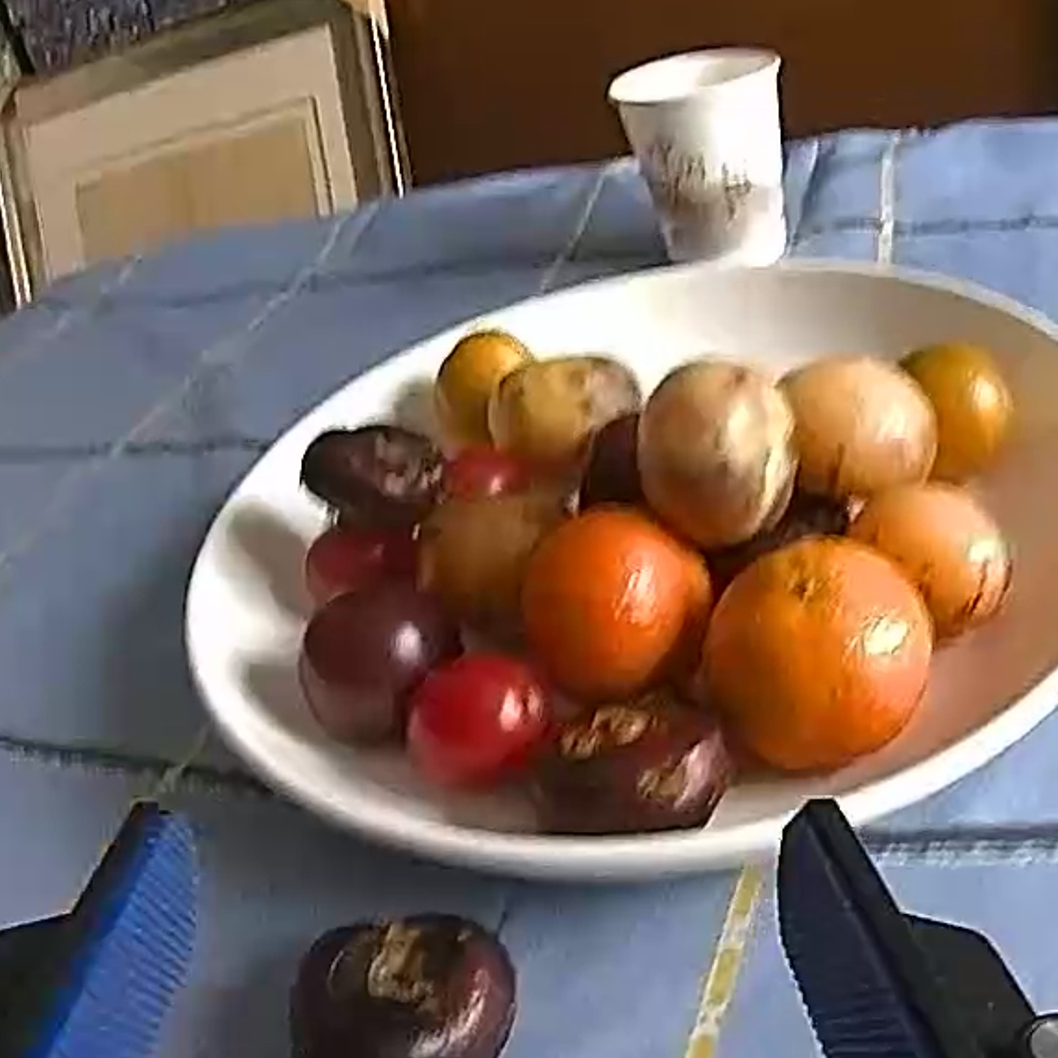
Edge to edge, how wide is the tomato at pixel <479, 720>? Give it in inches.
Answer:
1.2 inches
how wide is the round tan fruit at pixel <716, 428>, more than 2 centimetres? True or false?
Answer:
True
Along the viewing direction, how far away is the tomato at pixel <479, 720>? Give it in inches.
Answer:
9.4 inches
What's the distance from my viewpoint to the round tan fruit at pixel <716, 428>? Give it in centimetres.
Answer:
24.0 centimetres
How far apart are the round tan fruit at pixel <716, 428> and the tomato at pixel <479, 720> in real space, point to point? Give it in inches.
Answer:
3.2 inches
